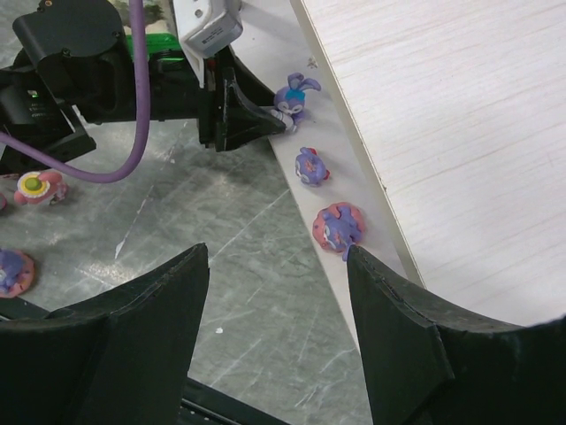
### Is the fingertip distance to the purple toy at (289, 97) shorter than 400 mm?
yes

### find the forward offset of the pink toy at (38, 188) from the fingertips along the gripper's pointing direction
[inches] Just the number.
8.3

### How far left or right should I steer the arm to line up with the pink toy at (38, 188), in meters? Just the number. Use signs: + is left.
0.307

